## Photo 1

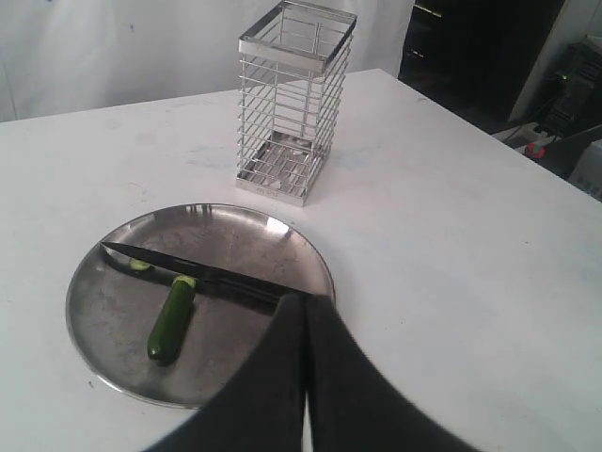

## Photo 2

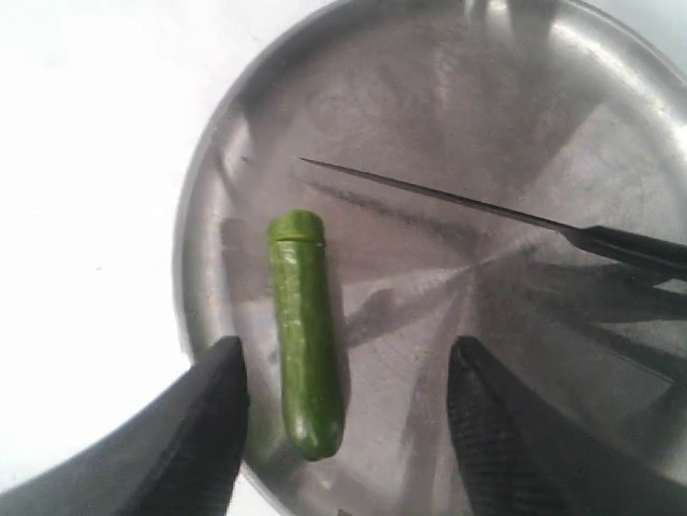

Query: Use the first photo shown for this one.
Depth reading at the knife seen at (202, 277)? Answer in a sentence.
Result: The depth is 489 millimetres.
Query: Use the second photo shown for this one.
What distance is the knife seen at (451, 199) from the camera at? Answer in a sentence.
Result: It's about 250 millimetres away.
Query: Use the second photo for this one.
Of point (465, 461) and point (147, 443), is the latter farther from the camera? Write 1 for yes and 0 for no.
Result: 0
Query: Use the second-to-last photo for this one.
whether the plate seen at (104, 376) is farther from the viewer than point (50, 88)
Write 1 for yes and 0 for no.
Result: 0
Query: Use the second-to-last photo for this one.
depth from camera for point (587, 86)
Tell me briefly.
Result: 2190 millimetres or so.
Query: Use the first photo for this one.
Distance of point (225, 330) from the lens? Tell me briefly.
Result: Roughly 449 millimetres.
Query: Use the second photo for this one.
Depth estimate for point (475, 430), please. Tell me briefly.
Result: Around 99 millimetres.
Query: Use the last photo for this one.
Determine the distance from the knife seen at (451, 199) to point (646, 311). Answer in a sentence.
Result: I'd say 101 millimetres.
